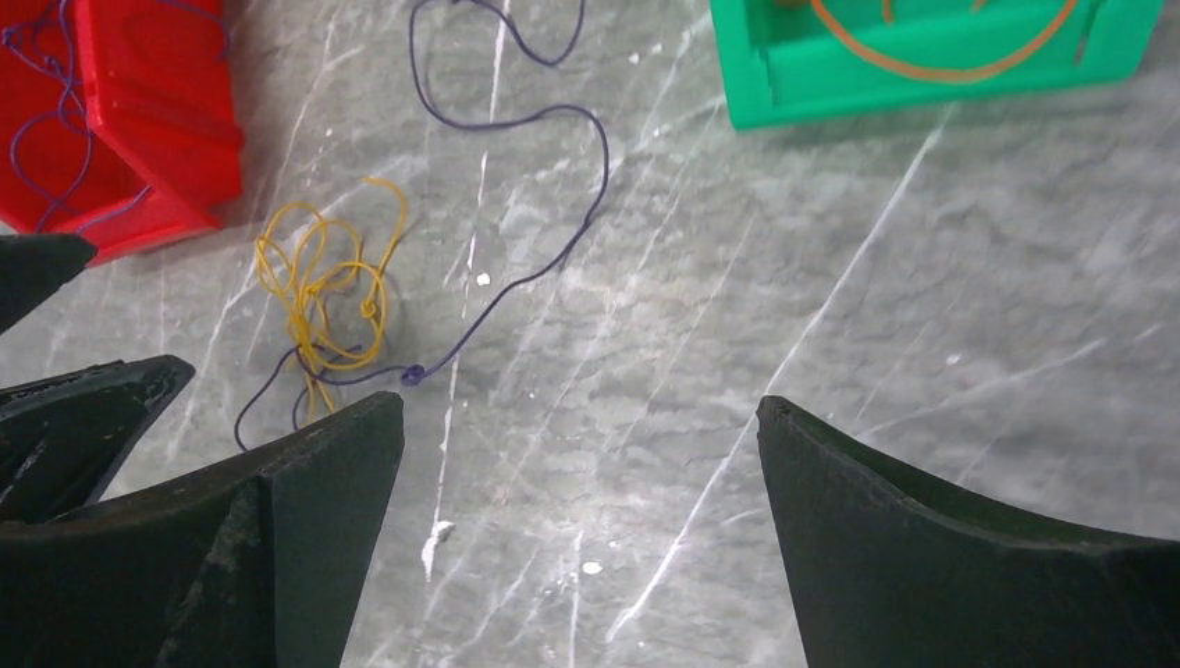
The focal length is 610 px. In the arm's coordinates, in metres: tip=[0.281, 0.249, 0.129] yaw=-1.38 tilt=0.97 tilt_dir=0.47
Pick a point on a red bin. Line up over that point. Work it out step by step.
Red bin: pixel (153, 68)
Where the gripper would land: (690, 385)
Gap right in the image ≈ -0.263 m
Gap up in the image ≈ 0.159 m
Image right, in the arm's axes = (cos(yaw), sin(yaw)) = (cos(-1.38), sin(-1.38)) = (0.190, -0.982)
Image up, in the arm's axes = (-sin(yaw), cos(yaw)) = (0.982, 0.190)
Move = gap right × image right + gap up × image up = -0.263 × (0.190, -0.982) + 0.159 × (0.982, 0.190) = (0.106, 0.288) m
New position = tip + move = (0.281, 0.249) + (0.106, 0.288) = (0.387, 0.537) m
Length of the move = √(0.106² + 0.288²) = 0.307 m
Already lined up (within 0.02 m)? 0.307 ≥ 0.02, so no
